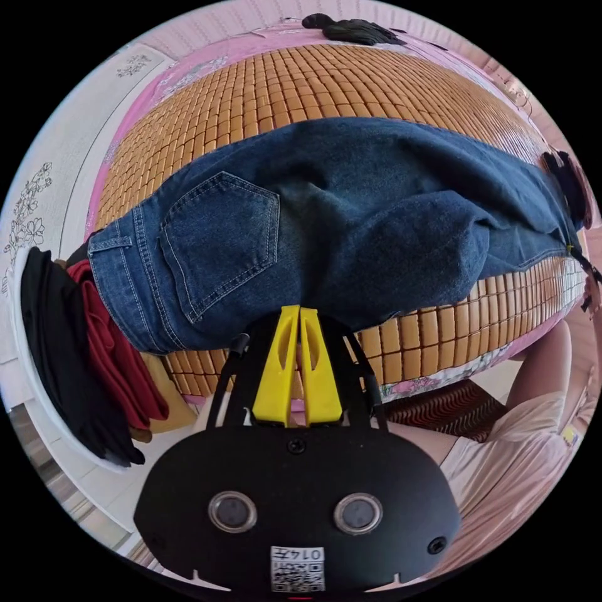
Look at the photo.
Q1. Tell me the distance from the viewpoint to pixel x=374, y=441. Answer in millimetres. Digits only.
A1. 45

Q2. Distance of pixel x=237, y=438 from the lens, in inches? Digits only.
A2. 1.8

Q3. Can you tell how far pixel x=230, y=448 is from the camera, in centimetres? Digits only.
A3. 4.3

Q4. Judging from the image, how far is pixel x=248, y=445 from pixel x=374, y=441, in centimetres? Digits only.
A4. 4.1

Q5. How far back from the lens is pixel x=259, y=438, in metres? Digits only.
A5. 0.047

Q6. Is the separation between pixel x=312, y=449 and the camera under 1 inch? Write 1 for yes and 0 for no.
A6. 0

